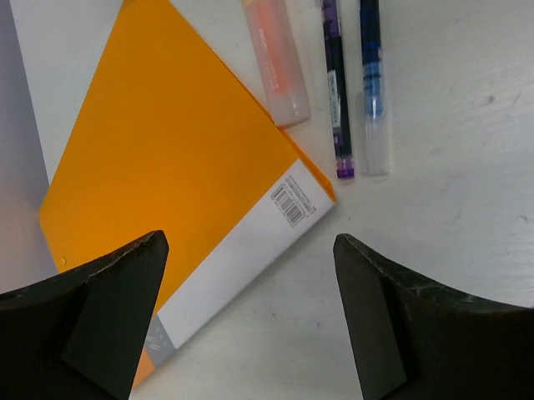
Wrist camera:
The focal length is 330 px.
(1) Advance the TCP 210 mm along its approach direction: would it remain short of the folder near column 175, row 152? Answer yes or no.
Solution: No.
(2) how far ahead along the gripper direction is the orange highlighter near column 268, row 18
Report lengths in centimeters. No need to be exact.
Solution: 12 cm.
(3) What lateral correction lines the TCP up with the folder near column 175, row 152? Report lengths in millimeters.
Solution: 63 mm to the left.
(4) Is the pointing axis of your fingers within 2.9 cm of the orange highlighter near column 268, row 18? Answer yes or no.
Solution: No.
